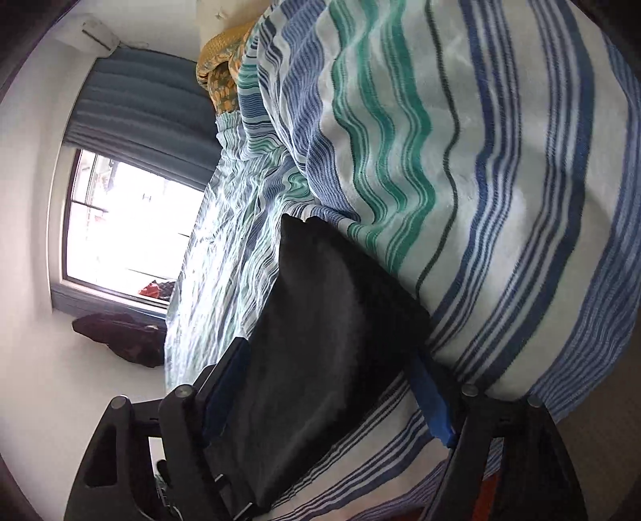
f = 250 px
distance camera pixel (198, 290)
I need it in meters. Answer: 0.844m
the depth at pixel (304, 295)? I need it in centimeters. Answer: 17.4cm
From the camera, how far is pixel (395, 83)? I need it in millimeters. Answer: 80mm
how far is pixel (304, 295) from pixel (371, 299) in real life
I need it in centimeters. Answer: 7.4cm
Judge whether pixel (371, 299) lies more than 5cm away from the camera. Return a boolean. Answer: true
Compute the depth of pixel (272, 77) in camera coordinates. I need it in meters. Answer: 0.165m
